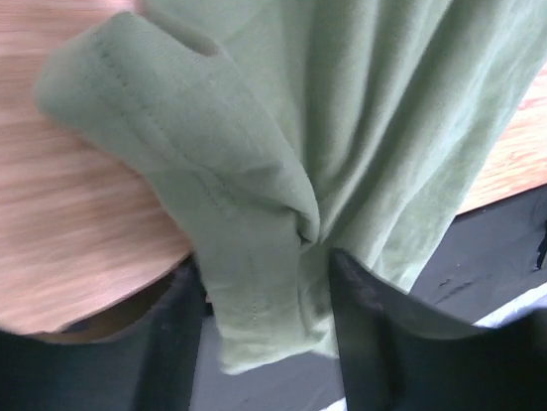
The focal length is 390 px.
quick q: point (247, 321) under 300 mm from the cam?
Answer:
yes
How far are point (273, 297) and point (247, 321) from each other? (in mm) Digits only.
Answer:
14
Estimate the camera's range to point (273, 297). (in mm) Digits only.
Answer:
149
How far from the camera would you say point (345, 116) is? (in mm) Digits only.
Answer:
147
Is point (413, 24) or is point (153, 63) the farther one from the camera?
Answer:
point (413, 24)
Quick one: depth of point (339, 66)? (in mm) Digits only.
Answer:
139
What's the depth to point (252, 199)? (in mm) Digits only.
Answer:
135
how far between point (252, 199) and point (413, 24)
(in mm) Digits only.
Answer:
91
